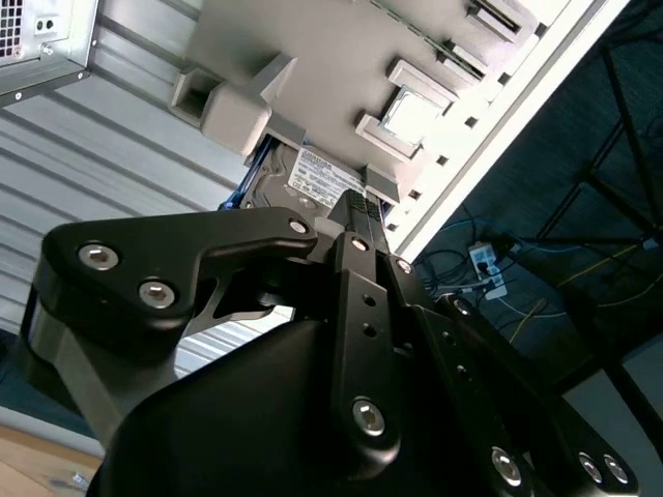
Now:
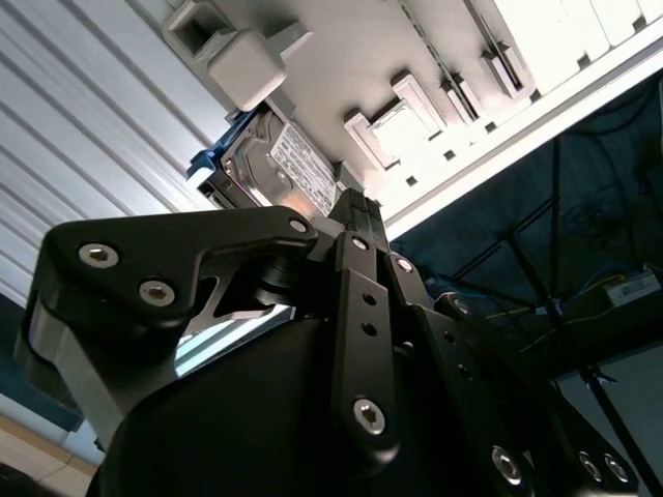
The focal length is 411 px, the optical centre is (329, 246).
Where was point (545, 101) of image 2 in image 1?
[553, 32]
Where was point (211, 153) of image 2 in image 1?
[230, 203]
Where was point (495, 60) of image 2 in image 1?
[481, 13]
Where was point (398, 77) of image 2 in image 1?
[391, 66]
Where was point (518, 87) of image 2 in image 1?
[515, 29]
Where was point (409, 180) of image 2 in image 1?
[440, 160]
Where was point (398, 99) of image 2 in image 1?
[398, 88]
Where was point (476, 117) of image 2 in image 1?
[481, 76]
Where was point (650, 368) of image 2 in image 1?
out of view
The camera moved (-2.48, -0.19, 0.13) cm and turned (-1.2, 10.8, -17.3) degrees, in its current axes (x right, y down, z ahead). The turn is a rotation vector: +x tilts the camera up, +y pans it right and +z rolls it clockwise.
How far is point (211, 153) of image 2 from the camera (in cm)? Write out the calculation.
Same point in image 1: (230, 203)
Lens distortion: small
With the camera's turn undone = (230, 203) rotated by (1.2, -10.8, 17.3) degrees = (164, 150)
Disparity in x = 164 - 211 = -47 px
Pixels from centre = 164 - 329 = -165 px
Depth = (focal length * move right - pixels from centre * move ahead) / disparity = (411 * (-2.48) - (-165) * 0.13) / (-47) = (-1019.28 - (-21.45)) / (-47) = -997.83 / (-47) = 21.2 cm
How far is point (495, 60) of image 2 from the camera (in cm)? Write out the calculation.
Same point in image 1: (481, 13)
Lens distortion: small
With the camera's turn undone = (481, 13) rotated by (1.2, -10.8, 17.3) degrees = (459, 59)
Disparity in x = 459 - 495 = -36 px
Pixels from centre = 459 - 329 = 130 px
Depth = (focal length * move right - pixels from centre * move ahead) / disparity = (411 * (-2.48) - 130 * 0.13) / (-36) = (-1019.28 - 16.9) / (-36) = -1036.18 / (-36) = 28.8 cm
